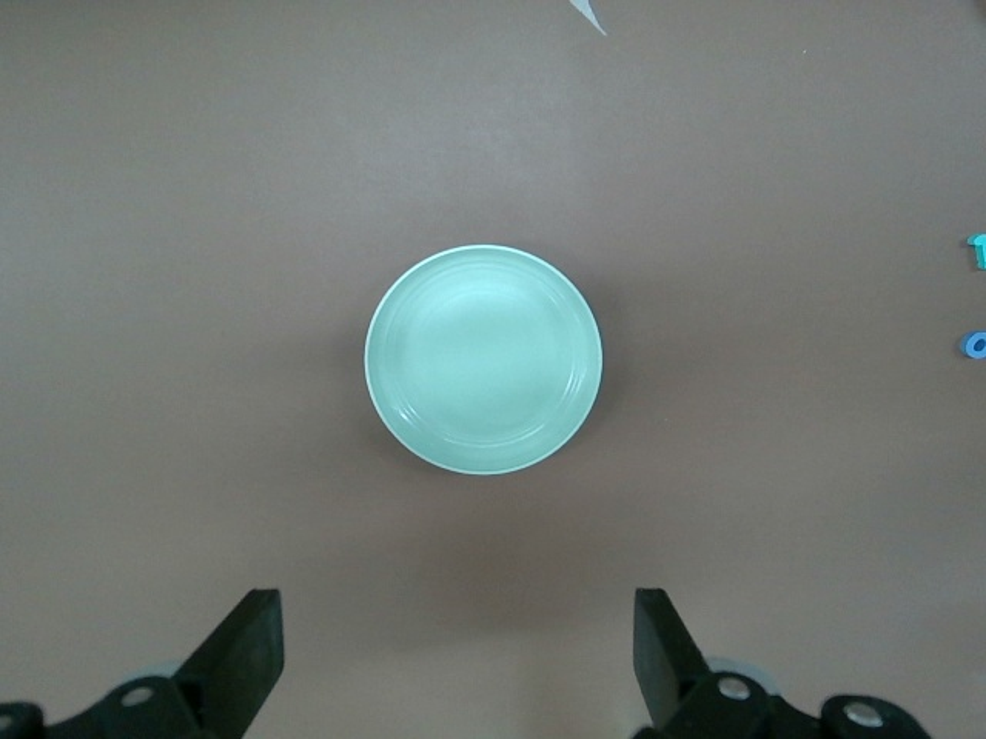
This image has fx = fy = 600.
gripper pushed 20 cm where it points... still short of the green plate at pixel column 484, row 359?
yes
